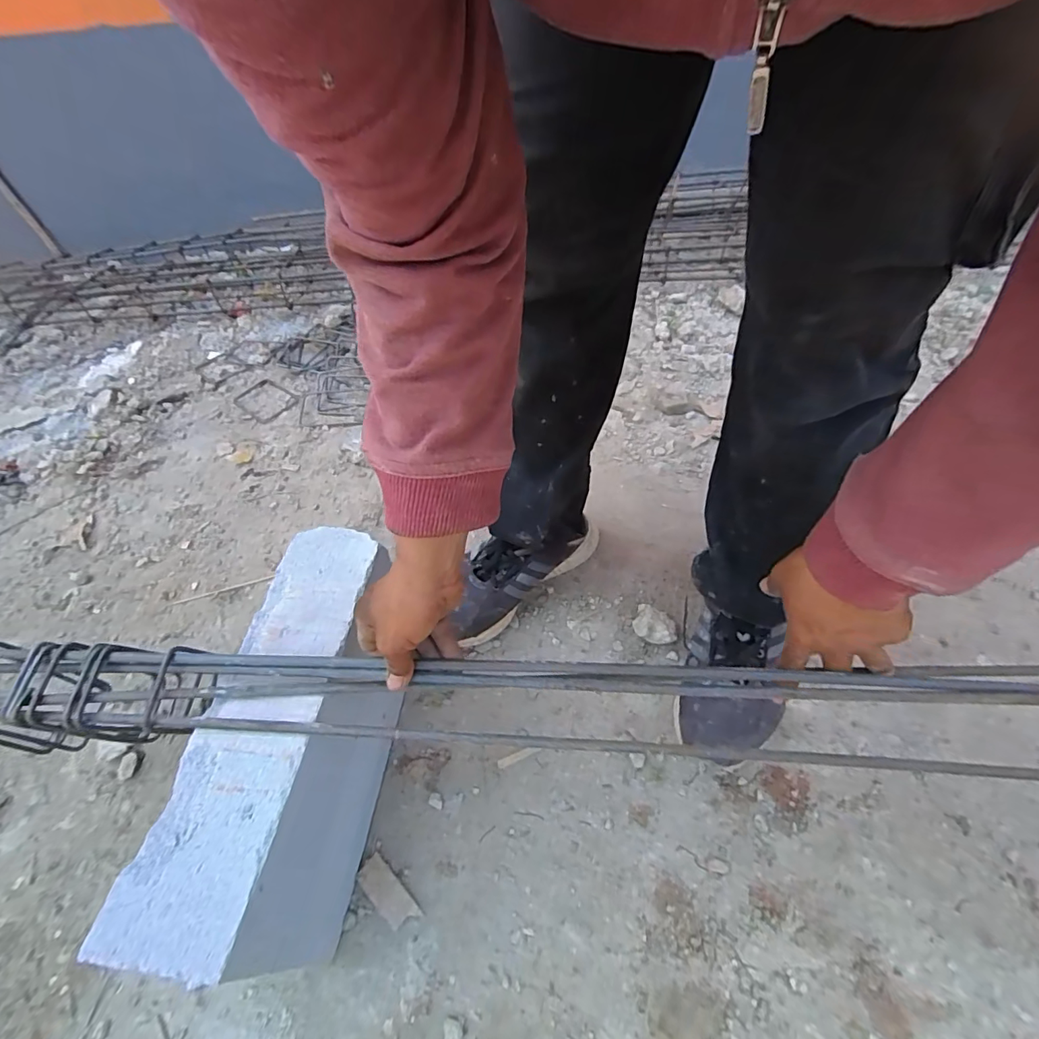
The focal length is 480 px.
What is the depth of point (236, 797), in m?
0.440
